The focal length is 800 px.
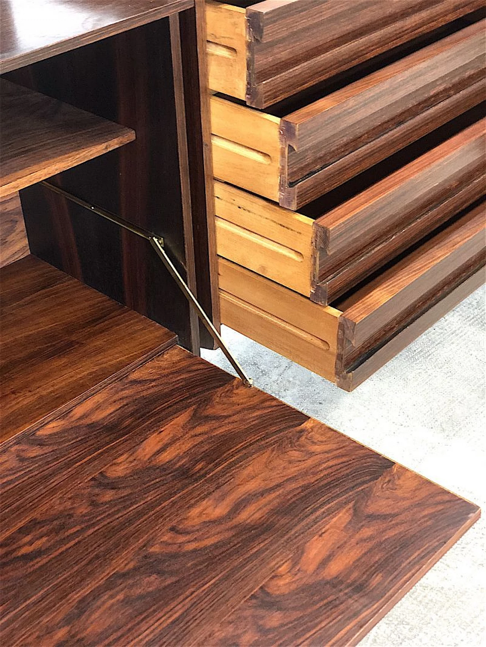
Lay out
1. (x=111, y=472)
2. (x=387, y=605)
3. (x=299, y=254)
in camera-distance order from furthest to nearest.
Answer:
(x=299, y=254) > (x=111, y=472) > (x=387, y=605)

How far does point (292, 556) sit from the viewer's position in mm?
781

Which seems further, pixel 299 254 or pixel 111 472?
pixel 299 254

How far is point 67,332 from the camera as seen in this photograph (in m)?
1.11

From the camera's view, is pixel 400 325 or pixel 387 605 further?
pixel 400 325

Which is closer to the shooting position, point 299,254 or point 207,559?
point 207,559

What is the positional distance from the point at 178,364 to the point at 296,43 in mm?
423

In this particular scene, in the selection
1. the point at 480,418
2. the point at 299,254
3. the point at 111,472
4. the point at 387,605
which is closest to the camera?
the point at 387,605

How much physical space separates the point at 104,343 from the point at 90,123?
0.29m

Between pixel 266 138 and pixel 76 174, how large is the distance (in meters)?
0.32

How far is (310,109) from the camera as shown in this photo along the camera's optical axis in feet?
3.17

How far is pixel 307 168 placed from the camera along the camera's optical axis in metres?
1.00

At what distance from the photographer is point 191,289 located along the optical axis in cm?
113

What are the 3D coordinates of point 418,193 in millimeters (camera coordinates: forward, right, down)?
(1150, 253, -188)

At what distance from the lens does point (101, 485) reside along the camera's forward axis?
0.87 m

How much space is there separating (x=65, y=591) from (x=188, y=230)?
51 cm

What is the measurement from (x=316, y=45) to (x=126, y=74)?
236mm

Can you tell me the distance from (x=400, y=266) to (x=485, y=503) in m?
0.36

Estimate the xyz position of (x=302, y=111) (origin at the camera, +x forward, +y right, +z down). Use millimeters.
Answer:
(962, 72, -257)

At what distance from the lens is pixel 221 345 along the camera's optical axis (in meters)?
1.06

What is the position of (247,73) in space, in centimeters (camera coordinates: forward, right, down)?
(93, 1, -29)

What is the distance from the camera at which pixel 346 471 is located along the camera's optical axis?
0.88 metres

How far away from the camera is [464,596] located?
1020mm
